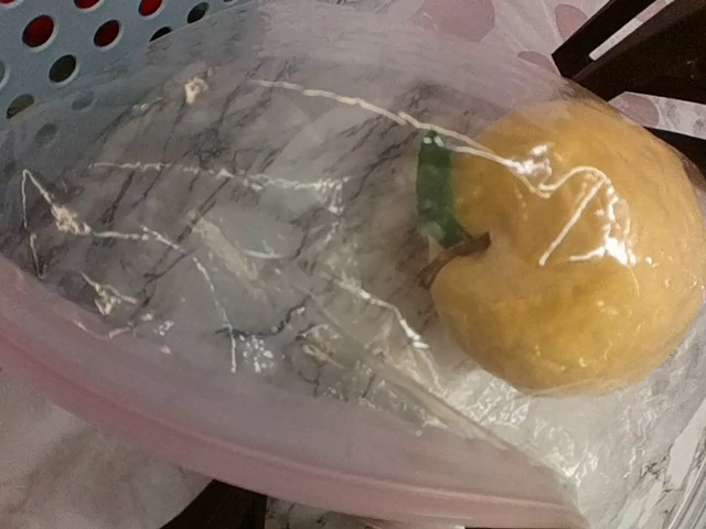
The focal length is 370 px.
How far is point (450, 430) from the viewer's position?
112 mm

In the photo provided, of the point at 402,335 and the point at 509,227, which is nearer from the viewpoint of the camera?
the point at 509,227

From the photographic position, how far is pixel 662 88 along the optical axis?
0.337 ft

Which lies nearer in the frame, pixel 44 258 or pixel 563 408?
pixel 44 258

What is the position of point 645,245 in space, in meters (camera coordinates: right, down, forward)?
(0.071, -0.007, 0.074)

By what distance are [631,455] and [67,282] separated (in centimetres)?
23.7

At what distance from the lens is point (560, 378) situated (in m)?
0.082

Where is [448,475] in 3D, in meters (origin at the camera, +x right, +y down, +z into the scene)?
(0.029, 0.066, 0.106)

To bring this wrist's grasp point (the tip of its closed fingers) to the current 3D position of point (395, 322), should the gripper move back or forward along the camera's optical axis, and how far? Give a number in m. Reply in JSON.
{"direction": "forward", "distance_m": 0.021}

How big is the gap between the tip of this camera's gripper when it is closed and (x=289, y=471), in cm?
2.1

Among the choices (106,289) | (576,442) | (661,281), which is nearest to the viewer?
(661,281)

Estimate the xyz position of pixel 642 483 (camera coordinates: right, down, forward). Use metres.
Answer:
(0.141, 0.105, 0.128)

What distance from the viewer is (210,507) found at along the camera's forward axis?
0.203 feet

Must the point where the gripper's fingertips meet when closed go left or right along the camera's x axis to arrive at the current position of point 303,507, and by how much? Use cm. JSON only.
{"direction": "left", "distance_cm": 1.8}

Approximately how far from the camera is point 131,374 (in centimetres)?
9.0

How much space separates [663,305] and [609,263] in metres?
0.023

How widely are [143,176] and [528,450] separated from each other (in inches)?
6.43

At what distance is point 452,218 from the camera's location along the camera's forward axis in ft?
0.300

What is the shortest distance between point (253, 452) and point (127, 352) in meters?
0.047

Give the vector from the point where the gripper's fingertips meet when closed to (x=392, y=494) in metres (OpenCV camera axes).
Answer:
(0.009, 0.015, 0.007)

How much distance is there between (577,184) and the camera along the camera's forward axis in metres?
0.075

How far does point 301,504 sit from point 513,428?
0.076 meters

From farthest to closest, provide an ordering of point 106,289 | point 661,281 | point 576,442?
point 576,442
point 106,289
point 661,281

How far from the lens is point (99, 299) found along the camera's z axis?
3.74 inches

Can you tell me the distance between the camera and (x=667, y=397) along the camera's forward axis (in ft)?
0.453

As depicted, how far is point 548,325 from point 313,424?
6.8cm

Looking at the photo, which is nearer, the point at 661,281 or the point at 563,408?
the point at 661,281
